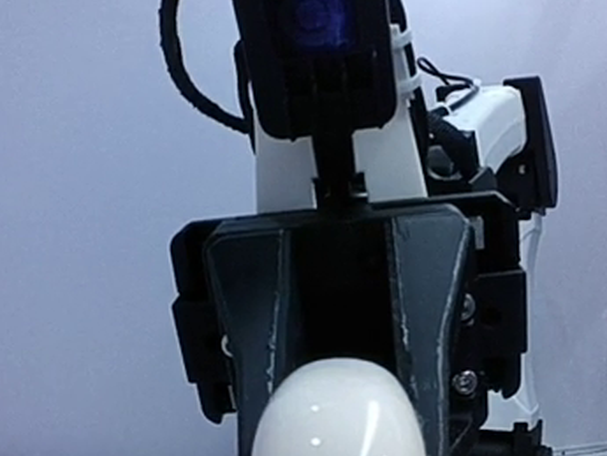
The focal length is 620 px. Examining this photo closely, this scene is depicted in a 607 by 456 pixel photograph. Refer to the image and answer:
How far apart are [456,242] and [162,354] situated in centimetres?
70.7

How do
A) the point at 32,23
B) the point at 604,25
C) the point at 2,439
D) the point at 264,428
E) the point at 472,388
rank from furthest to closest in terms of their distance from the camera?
the point at 2,439
the point at 32,23
the point at 604,25
the point at 472,388
the point at 264,428

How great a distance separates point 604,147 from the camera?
0.714 m

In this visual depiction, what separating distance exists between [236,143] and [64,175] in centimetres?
24.4

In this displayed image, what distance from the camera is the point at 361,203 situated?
0.582ft

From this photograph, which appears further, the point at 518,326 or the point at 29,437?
the point at 29,437

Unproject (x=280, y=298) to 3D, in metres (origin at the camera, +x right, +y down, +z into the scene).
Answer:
(-0.005, 0.016, 0.144)

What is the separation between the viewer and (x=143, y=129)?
0.779m

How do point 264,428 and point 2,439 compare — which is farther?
point 2,439

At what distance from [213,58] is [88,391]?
0.481m

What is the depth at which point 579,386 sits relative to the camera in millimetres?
739

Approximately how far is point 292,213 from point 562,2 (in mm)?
684

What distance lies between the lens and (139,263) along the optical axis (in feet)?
2.602

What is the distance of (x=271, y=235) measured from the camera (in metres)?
0.161

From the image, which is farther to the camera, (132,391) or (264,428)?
(132,391)

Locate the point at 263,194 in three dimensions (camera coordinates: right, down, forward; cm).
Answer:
(-1.2, -1.0, 18.4)

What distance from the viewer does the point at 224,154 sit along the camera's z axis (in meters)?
0.769

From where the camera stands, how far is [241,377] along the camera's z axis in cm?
12.8

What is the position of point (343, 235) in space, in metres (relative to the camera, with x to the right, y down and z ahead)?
(0.011, 0.002, 0.164)

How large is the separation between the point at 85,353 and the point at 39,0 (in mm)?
495

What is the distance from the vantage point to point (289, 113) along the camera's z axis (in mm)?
153

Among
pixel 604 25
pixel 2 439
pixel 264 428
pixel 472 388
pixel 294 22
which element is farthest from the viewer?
pixel 2 439

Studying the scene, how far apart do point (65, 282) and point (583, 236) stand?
68.3cm
